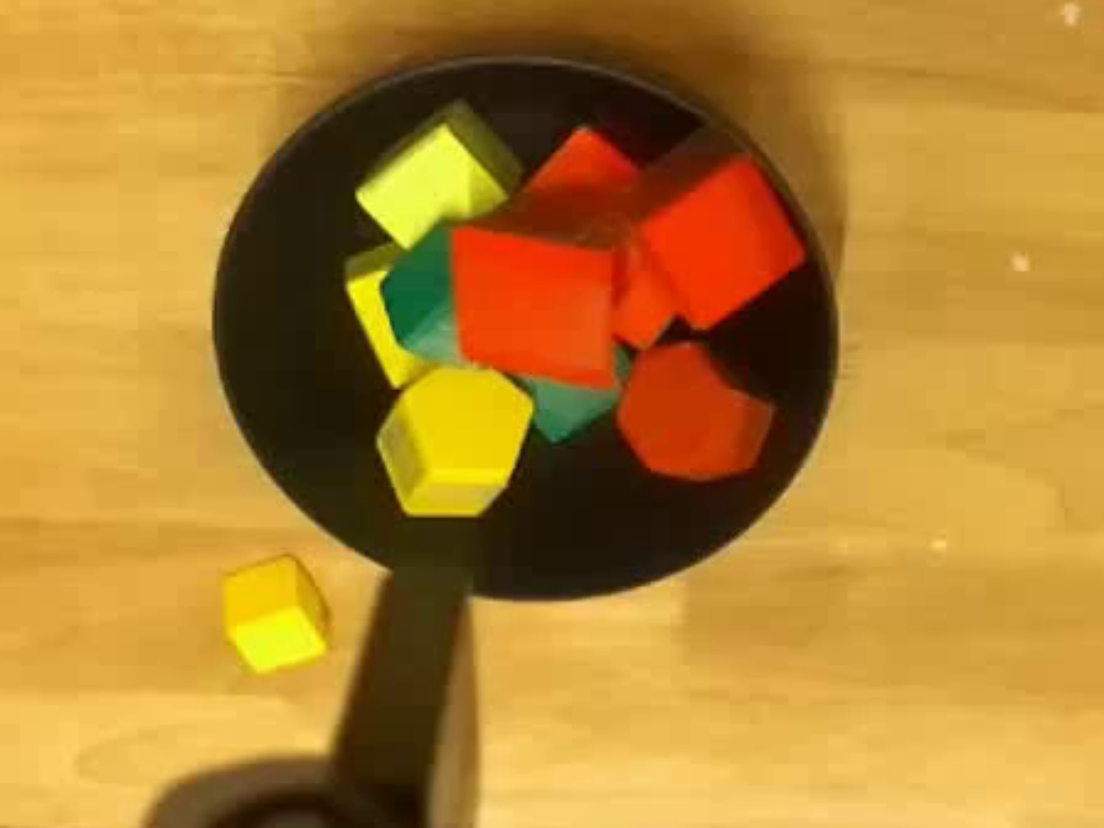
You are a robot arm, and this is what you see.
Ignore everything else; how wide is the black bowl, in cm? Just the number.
17.6
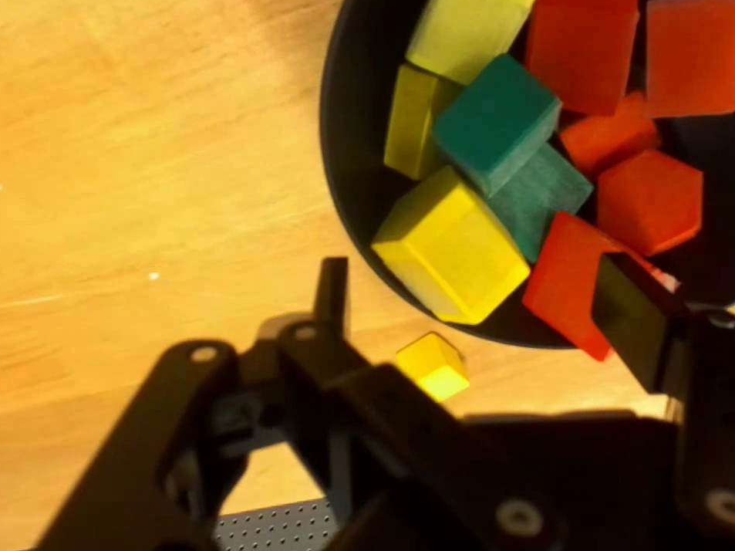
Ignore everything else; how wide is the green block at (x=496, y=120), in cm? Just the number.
3.8
